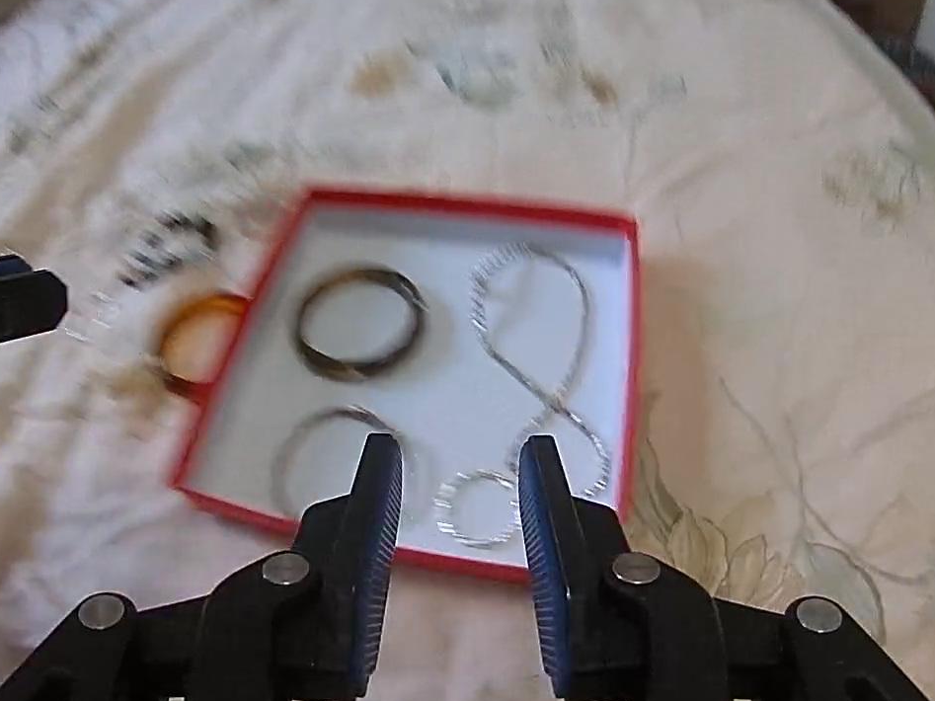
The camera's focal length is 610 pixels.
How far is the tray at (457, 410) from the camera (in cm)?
32.3
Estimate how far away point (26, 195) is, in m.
0.450
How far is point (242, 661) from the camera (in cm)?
6.0
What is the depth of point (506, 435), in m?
0.301
